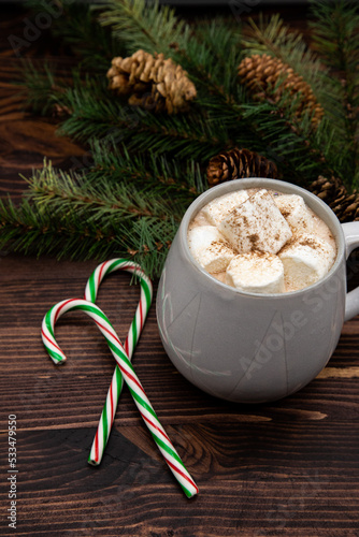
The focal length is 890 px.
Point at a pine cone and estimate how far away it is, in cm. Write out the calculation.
Pixel: (152, 82)
Opposite edges: (111, 68), (195, 97)
Span in the image = sqrt((195 - 111)^2 + (97 - 68)^2) = 89 px
Physical span: about 5.9 cm
Distance from the camera = focal length * physical span / span in the image = 890 * 5.9 / 89 = 59.0 cm
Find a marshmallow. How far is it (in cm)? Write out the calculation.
Pixel: (256, 226)
Opposite edges: (218, 227), (288, 225)
Span in the image = sqrt((288 - 218)^2 + (227 - 225)^2) = 70 px
Physical span: about 3.7 cm
Distance from the camera = focal length * physical span / span in the image = 890 * 3.7 / 70 = 47.0 cm
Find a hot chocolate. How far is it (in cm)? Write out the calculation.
Pixel: (261, 242)
Opposite edges: (188, 230), (335, 254)
Span in the image = sqrt((335 - 188)^2 + (254 - 230)^2) = 149 px
Physical span: about 7.8 cm
Distance from the camera = focal length * physical span / span in the image = 890 * 7.8 / 149 = 46.6 cm
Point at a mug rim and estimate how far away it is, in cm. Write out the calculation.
Pixel: (273, 186)
Opposite edges: (183, 218), (342, 237)
Span in the image = sqrt((342 - 183)^2 + (237 - 218)^2) = 160 px
Physical span: about 8.8 cm
Distance from the camera = focal length * physical span / span in the image = 890 * 8.8 / 160 = 49.0 cm
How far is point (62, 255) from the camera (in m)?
0.580
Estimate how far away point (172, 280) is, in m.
0.471
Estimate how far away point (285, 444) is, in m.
0.496
